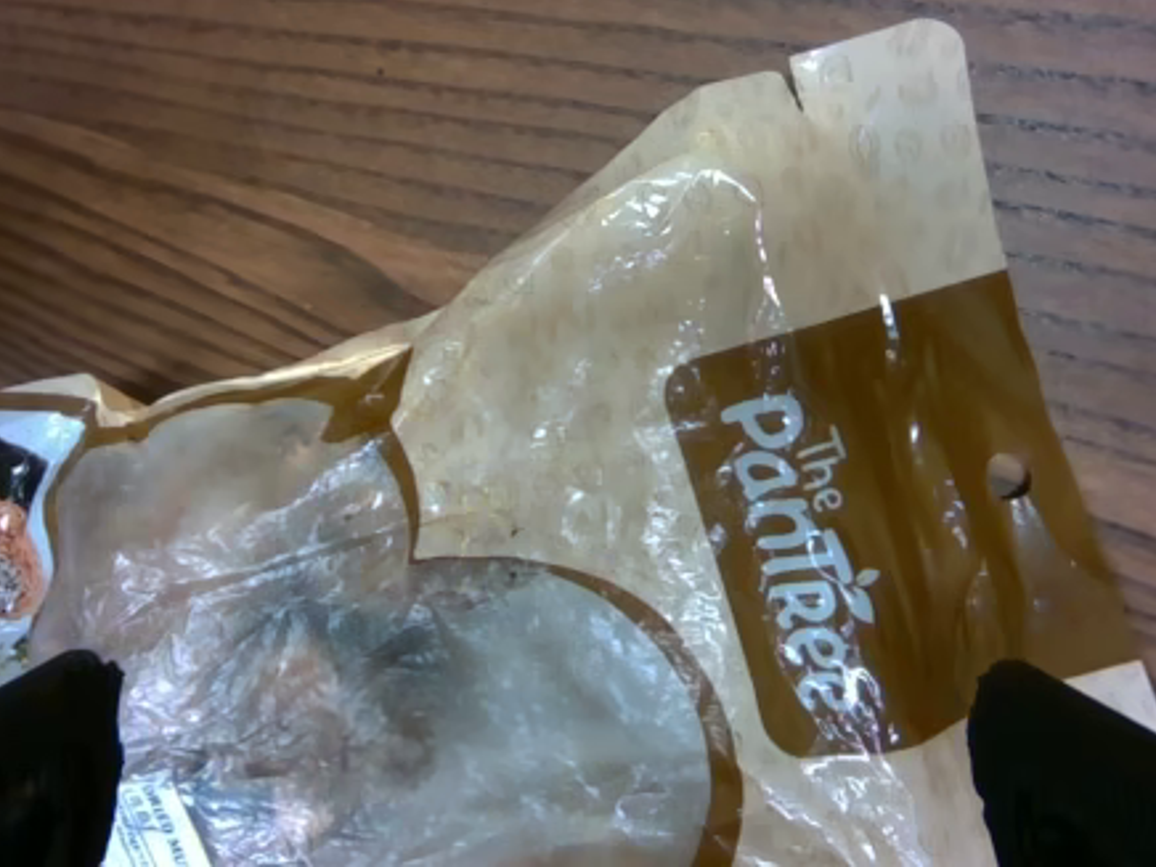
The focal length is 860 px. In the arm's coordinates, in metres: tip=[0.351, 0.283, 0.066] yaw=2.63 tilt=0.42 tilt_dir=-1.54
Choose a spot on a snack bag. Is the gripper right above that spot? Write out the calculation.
Snack bag: pixel (552, 584)
Going straight down, the gripper lands at: (629, 579)
Error right in the image ≈ -0.014 m
Error up in the image ≈ -0.002 m
Image right, in the arm's axes = (cos(yaw), sin(yaw)) = (cos(2.63), sin(2.63)) = (-0.872, 0.490)
Image up, in the arm's axes = (-sin(yaw), cos(yaw)) = (-0.490, -0.872)
Move = error right × image right + error up × image up = -0.014 × (-0.872, 0.490) + (-0.002) × (-0.490, -0.872) = (0.013, -0.005) m
New position = tip + move = (0.351, 0.283) + (0.013, -0.005) = (0.364, 0.278) m
Length of the move = √(0.013² + (-0.005)²) = 0.014 m
Lined up (within 0.02 m)? 0.014 < 0.02, so yes
